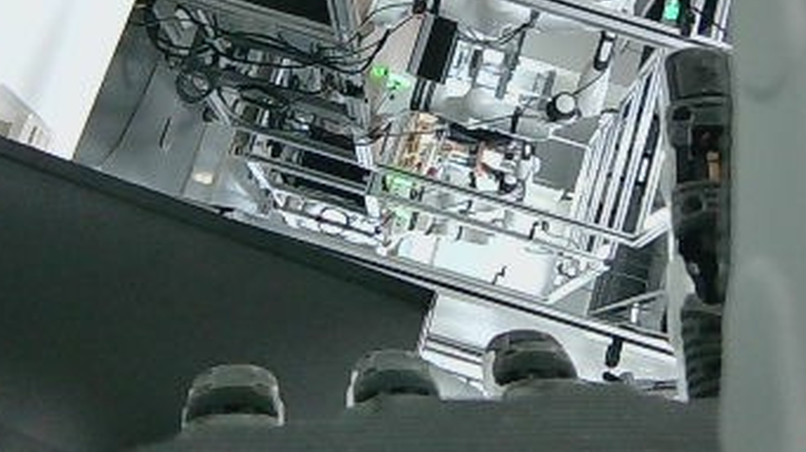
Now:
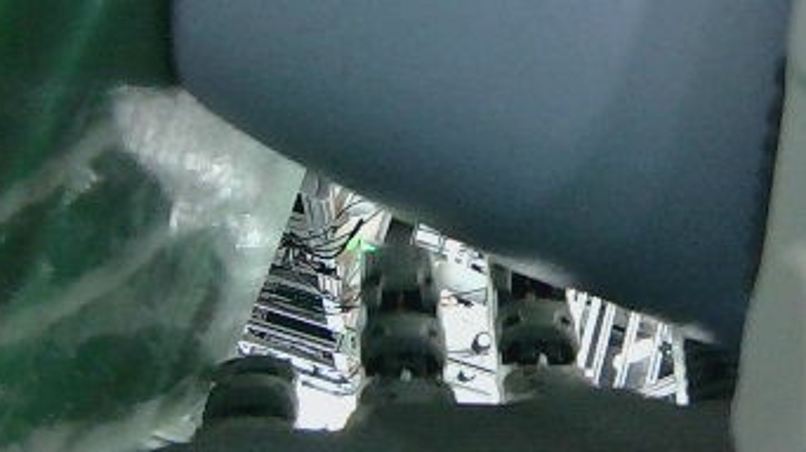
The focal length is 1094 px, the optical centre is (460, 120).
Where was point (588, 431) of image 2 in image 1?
on the gripper
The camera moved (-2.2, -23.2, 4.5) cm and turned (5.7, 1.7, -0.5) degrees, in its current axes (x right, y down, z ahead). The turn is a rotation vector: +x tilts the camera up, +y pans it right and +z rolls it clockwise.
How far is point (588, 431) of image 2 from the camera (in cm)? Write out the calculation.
In image 1: it moves with the camera, so can't triangulate
Estimated depth ≈ 10.9 cm
